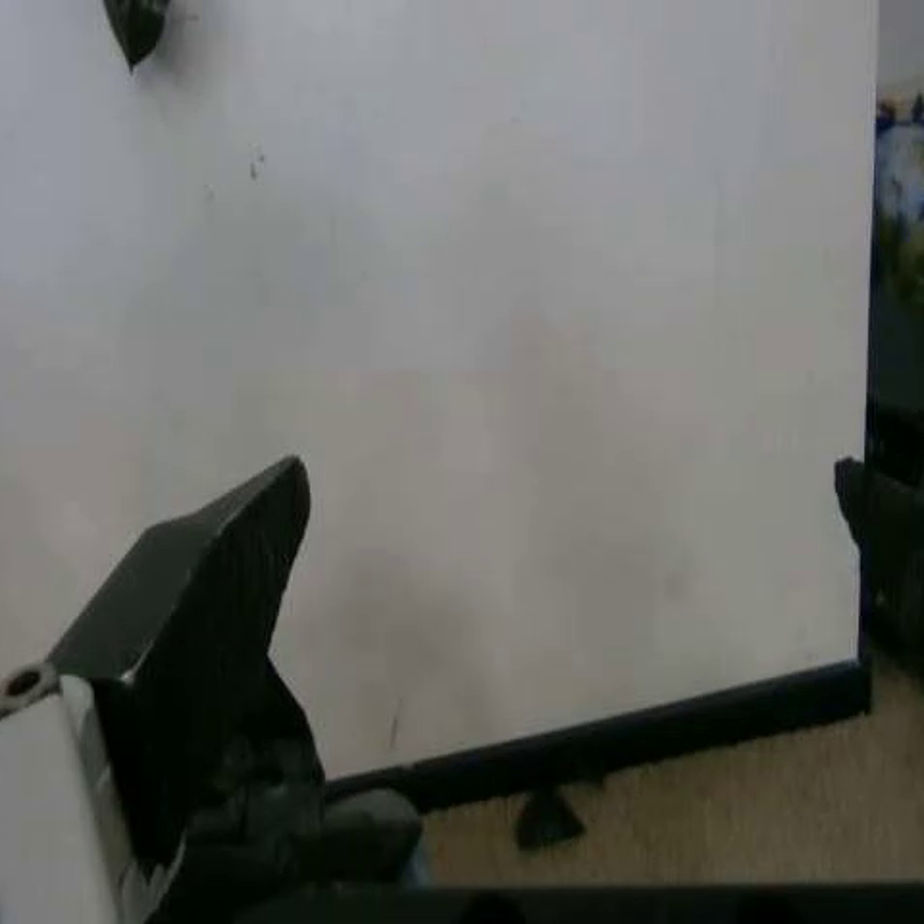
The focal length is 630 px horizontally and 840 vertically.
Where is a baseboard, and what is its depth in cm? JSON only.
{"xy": [824, 693], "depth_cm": 61.8}
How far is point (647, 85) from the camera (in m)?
0.455
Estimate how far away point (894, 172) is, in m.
1.368
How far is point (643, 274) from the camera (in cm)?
49.7
